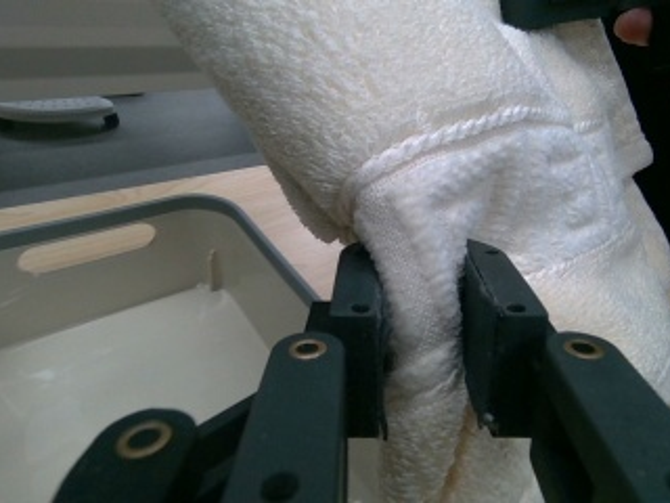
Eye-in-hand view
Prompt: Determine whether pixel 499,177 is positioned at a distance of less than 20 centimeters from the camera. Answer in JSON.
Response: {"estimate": true}

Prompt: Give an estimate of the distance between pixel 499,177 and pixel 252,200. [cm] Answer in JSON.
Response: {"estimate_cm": 43.8}

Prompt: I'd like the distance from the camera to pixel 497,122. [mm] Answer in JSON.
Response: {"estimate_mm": 95}

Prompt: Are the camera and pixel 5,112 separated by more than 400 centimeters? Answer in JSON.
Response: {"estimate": false}

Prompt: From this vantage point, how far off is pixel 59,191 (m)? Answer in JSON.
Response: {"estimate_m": 1.470}

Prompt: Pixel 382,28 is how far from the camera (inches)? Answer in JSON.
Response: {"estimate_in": 3.6}

